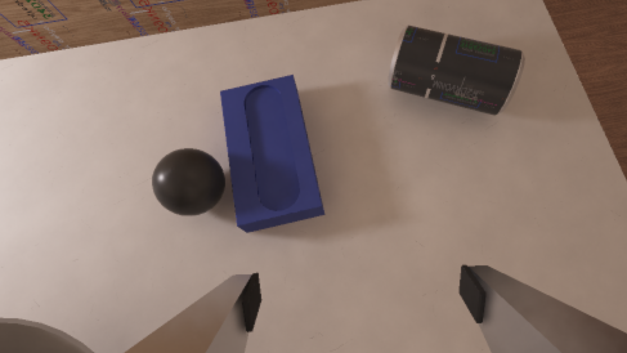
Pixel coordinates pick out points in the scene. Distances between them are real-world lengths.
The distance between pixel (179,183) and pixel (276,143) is 0.101 metres.
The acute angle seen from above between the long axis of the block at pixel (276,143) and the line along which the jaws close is 79 degrees.
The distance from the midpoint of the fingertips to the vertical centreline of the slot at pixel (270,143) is 0.174 metres.
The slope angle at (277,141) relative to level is 0 degrees.
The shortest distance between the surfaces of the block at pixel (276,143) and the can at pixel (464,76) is 0.097 metres.
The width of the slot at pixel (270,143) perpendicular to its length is 0.041 metres.
